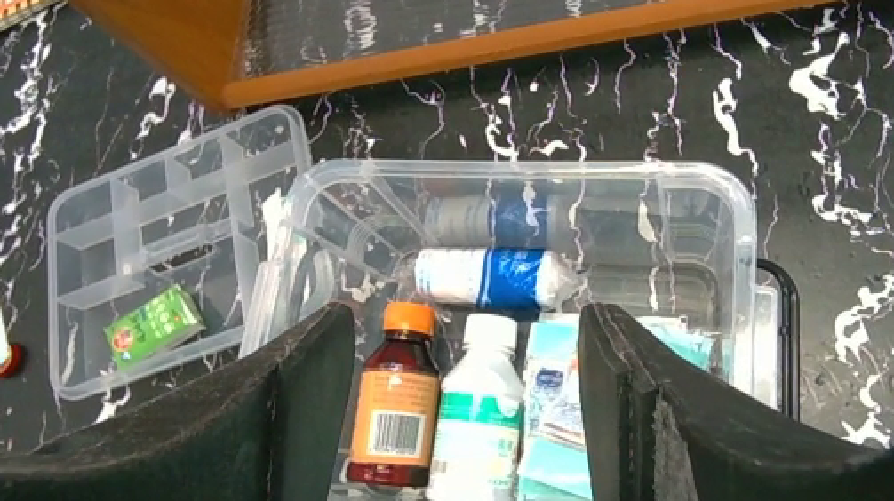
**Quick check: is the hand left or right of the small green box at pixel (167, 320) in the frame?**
Right

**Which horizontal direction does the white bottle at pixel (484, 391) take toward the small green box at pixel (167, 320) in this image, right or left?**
Left

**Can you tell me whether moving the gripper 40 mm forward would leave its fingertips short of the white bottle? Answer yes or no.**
Yes

